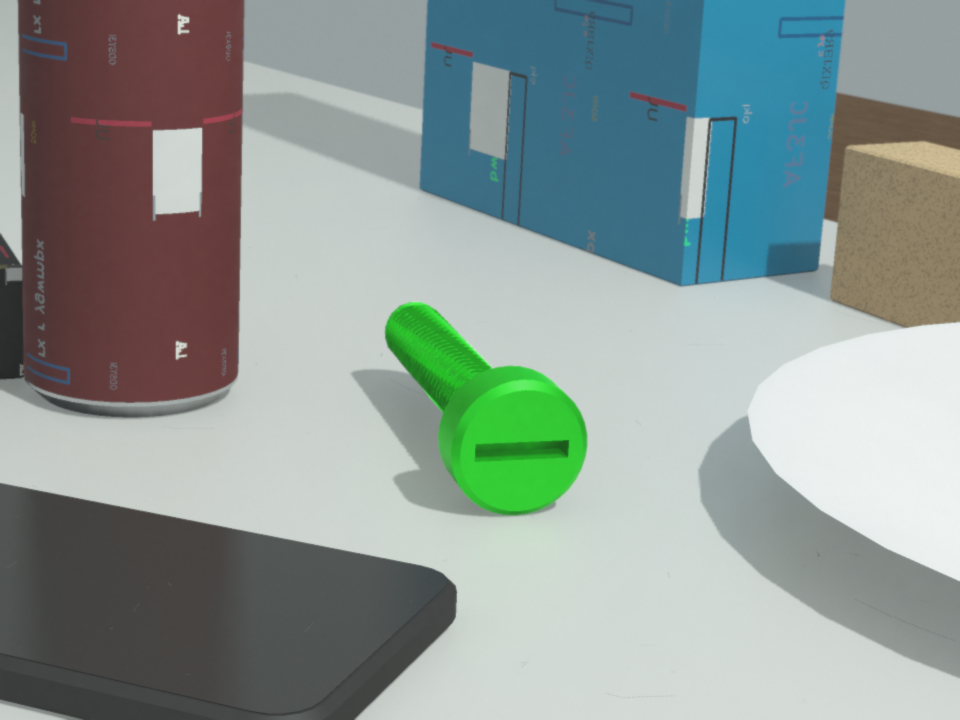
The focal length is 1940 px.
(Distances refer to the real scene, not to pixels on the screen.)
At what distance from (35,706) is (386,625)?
0.061 metres

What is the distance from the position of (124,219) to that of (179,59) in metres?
0.039

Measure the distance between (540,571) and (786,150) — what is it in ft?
0.926

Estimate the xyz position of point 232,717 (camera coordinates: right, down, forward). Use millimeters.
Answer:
(-39, 56, 304)

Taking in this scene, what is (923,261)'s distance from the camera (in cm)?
57.7

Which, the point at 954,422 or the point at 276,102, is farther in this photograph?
the point at 276,102

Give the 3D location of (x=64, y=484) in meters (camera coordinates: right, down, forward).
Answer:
(-0.090, 0.027, 0.421)

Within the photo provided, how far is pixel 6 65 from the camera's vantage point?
102.2cm

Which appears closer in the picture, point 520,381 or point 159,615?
point 159,615

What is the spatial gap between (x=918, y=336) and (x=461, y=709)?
8.94 inches

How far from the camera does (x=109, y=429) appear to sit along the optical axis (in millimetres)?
459

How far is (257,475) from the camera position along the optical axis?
43.3cm

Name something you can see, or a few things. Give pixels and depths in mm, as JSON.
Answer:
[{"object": "bolt", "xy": [492, 417], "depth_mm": 407}]

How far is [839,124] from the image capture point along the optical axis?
5.871 meters

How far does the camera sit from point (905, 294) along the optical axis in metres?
0.585

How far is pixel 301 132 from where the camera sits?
2.848 ft

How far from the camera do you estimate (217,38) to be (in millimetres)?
450

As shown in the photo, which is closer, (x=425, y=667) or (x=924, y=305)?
(x=425, y=667)
